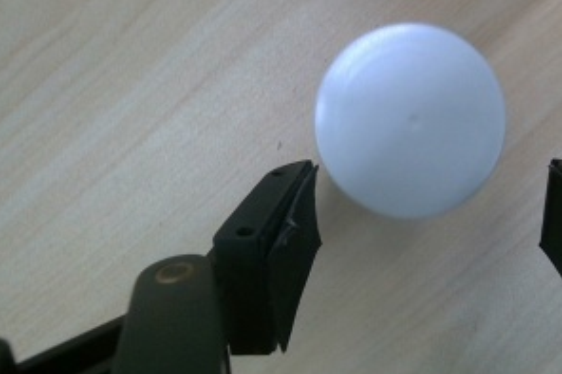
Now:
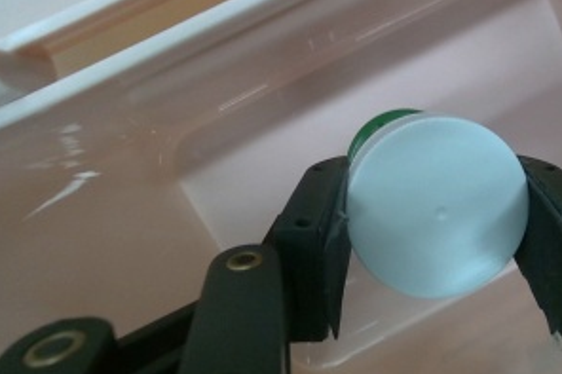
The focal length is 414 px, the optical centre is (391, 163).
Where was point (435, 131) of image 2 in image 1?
moved
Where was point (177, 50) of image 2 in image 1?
moved
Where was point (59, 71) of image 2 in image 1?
out of view
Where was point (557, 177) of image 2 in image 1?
on the gripper
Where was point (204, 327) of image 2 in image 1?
on the gripper
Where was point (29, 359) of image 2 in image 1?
on the gripper
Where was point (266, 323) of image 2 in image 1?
on the gripper
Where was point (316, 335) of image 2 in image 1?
on the gripper
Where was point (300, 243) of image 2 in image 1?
on the gripper
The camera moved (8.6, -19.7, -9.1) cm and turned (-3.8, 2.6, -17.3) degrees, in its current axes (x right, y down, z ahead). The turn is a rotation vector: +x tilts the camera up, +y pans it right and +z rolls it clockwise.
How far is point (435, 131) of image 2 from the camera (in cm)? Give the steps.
Match in image 1: it moved, so can't triangulate
Depth by eye ≈ 8.8 cm
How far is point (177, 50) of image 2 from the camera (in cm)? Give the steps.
Match in image 1: it moved, so can't triangulate
Depth by eye ≈ 7.7 cm
